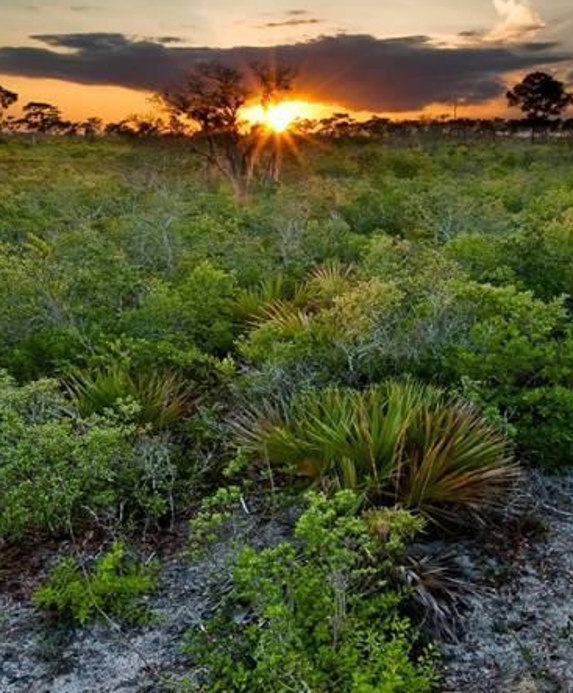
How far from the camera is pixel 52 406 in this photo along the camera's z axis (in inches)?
271

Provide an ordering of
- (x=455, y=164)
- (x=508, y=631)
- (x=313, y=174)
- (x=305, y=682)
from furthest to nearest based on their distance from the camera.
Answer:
1. (x=455, y=164)
2. (x=313, y=174)
3. (x=508, y=631)
4. (x=305, y=682)

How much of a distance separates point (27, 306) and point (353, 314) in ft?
13.1

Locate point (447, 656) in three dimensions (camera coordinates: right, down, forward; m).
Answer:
(1.02, 1.93, 4.92)

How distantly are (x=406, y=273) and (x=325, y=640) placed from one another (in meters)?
4.81

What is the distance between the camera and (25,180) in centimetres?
2115

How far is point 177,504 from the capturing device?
6676 millimetres

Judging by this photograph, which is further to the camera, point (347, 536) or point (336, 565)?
point (347, 536)

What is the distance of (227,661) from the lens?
14.6ft

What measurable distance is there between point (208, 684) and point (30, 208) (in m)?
13.9

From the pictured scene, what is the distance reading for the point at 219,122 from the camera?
2548 centimetres

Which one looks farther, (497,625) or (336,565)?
(497,625)

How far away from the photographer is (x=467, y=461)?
6.06 metres

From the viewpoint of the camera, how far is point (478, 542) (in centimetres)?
596

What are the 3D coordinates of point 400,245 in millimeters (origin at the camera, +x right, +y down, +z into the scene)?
(1457, -1290, 9554)

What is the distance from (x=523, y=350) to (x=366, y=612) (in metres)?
3.05

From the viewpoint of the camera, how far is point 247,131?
85.7ft

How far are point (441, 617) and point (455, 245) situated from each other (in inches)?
219

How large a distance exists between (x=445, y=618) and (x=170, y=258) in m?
8.39

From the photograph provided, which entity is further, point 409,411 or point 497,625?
point 409,411

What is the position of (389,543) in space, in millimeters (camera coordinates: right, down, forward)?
(607, 1143, 4532)

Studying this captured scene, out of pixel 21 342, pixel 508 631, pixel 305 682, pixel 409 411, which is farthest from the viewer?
pixel 21 342

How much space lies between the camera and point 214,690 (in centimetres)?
439
